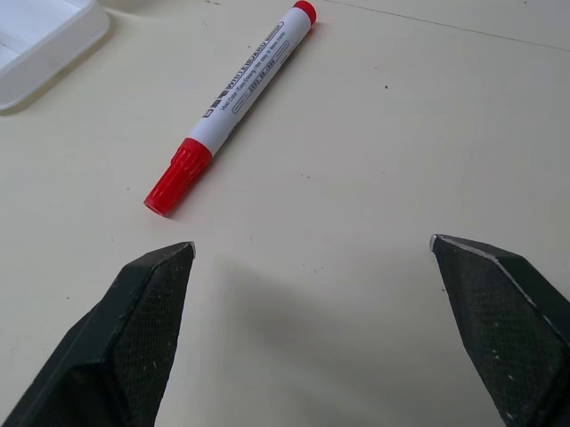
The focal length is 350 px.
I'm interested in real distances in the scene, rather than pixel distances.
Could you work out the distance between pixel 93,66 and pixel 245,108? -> Roughly 9.1 centimetres.
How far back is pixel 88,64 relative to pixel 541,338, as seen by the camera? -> Something like 12.5 centimetres.
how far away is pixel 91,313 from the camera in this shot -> About 6.4 centimetres.
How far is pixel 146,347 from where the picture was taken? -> Pixel 146,347 sits about 6.8 centimetres away.
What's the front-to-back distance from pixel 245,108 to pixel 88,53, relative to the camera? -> The gap is 2.9 centimetres.
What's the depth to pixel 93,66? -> Depth: 18.4 centimetres.
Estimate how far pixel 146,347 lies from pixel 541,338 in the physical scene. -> Best guess: 7.2 centimetres.
